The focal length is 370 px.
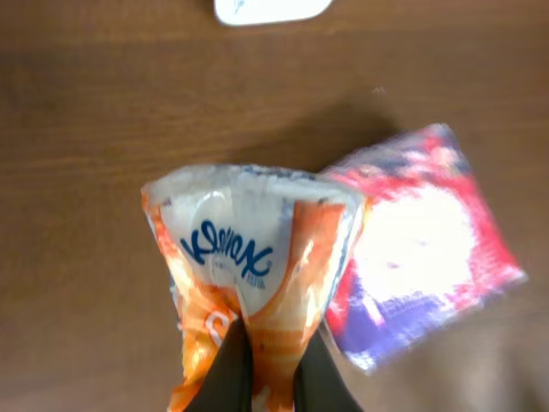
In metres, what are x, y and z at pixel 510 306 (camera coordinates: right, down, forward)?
(0.206, 0.087, 0.319)

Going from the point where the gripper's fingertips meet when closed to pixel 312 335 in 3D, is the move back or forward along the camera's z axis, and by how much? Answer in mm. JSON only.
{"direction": "back", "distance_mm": 17}

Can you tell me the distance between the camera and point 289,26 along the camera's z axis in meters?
0.31

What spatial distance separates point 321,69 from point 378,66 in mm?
50

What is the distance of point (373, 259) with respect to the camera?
0.788 ft

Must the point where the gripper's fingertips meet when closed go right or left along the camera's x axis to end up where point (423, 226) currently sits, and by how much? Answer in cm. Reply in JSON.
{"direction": "right", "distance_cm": 9.9}

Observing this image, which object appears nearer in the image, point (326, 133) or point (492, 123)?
point (326, 133)

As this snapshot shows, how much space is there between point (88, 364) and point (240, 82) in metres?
0.24

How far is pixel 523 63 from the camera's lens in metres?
0.34

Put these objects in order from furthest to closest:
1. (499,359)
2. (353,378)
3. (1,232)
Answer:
(499,359) > (353,378) > (1,232)

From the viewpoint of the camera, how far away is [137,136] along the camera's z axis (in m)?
0.28

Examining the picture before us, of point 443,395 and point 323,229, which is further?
point 443,395

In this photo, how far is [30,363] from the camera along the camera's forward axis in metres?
0.26

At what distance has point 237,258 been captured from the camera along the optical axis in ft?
0.26

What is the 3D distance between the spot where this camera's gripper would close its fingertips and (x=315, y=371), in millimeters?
31

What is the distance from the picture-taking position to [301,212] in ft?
0.24

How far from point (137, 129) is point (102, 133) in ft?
0.08

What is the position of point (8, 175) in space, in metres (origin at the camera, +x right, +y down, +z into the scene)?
(-0.190, -0.022, 0.264)

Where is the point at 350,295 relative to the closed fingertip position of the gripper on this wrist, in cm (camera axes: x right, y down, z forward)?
(4.9, 2.4, 14.4)

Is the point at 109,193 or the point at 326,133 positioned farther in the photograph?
the point at 326,133

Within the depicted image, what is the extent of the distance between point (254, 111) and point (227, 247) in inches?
9.10

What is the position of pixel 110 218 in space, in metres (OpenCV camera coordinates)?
(-0.121, 0.009, 0.273)

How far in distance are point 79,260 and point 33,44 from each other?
163 mm

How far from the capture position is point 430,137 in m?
0.26

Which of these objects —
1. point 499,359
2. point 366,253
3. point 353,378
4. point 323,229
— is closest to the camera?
point 323,229

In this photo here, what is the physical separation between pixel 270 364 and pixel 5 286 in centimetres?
26.5

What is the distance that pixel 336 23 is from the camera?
1.026 ft
